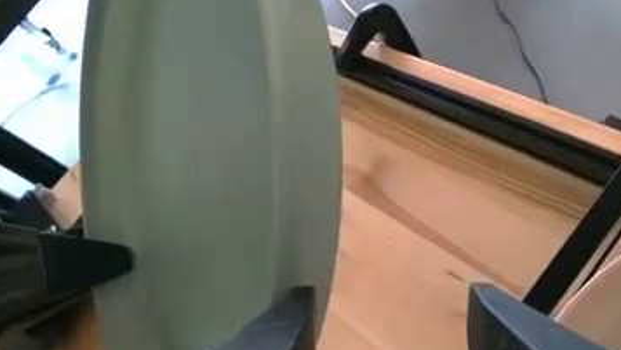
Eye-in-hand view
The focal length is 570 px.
Operator: Along the approach axis, how far is the plate near (209,91) ahead of the jaws?
1. 4cm 2. 9cm
Robot: 2
Operator: What lateral offset separates the plate near (209,91) from the gripper's fingertips?
1. 5cm left 2. 5cm right
Robot: 1
